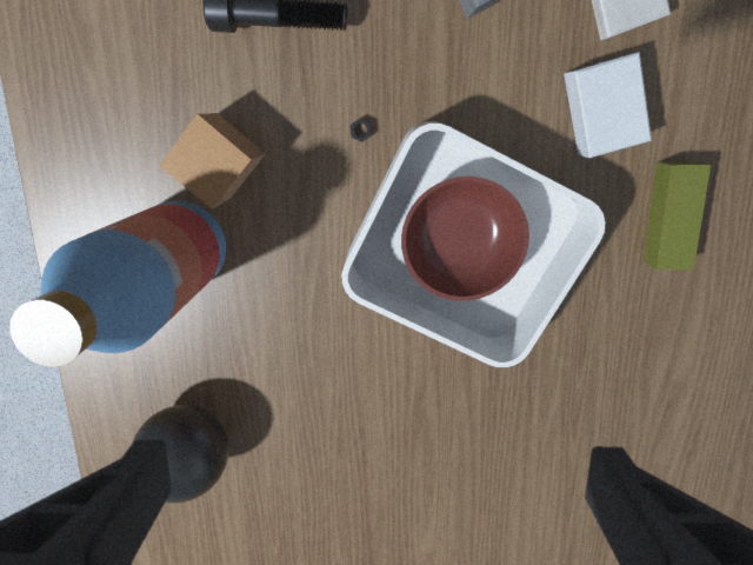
**how far till the fingertips are even with the block near 675,214**
25.6 centimeters

**State whether the nut appears left or right of the gripper.**
left

**How far sideways must you move the gripper to be aligned with the bottle?**
left 12.2 centimeters

**how far is the tray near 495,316 in front of gripper along the direction its pointing**
27.6 centimeters

**Side offset from my fingertips to the block near 608,105?**
right 13.3 centimeters

**Find the gripper displacement, left-right and up-down in the camera view, that aligns it with the cube near 212,159.**
left 9.9 centimeters, up 3.7 centimeters

**Work out how much the end effector should move sideways and vertically to point at point 266,554.**
left 9.5 centimeters, down 28.9 centimeters

